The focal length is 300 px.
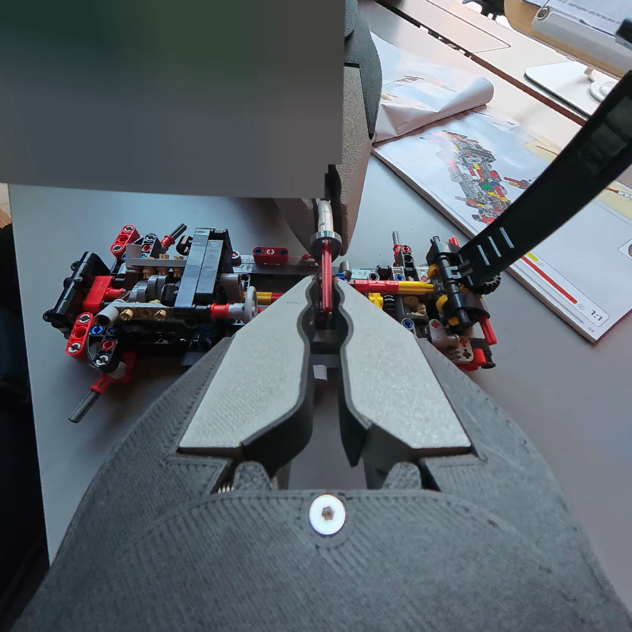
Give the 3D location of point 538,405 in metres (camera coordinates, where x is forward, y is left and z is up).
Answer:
(0.173, -0.132, -0.053)

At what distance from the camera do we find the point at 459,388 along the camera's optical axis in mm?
78

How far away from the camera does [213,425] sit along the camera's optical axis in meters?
0.070

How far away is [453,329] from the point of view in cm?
15.3

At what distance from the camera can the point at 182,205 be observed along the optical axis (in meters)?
0.240

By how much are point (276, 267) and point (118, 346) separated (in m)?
0.092

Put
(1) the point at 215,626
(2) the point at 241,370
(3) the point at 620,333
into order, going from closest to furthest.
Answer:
(1) the point at 215,626
(2) the point at 241,370
(3) the point at 620,333

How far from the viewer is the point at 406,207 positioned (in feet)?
0.839

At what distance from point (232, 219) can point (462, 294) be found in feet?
0.581

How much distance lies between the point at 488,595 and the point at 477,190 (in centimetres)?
30.1

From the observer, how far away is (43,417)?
0.517ft

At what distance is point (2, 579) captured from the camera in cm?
17.6

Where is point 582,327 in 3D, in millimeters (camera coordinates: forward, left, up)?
(198, -183, -8)

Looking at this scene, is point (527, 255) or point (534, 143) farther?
point (534, 143)

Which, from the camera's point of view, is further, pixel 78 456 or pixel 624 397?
pixel 624 397

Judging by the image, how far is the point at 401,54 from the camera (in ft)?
1.274

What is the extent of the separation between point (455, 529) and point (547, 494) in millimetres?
23

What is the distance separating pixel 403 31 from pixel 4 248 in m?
0.620

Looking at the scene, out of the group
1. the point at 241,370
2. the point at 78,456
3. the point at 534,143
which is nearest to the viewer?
the point at 241,370

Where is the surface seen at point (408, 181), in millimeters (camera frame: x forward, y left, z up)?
(270, -86, 125)

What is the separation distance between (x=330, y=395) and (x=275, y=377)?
0.309ft

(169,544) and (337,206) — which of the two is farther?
(337,206)

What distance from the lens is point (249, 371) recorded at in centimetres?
8.4
